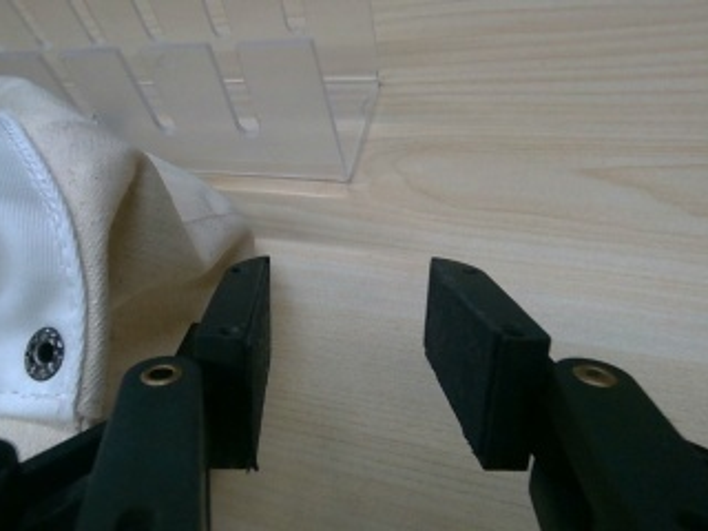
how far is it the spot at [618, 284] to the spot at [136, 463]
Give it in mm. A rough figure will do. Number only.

156

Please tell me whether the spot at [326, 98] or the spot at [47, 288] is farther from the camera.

spot at [326, 98]

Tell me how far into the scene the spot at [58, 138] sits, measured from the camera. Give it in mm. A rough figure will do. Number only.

98

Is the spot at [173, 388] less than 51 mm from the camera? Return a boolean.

False

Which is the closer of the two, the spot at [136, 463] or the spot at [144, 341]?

spot at [136, 463]

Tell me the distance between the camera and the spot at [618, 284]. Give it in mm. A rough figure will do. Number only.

162

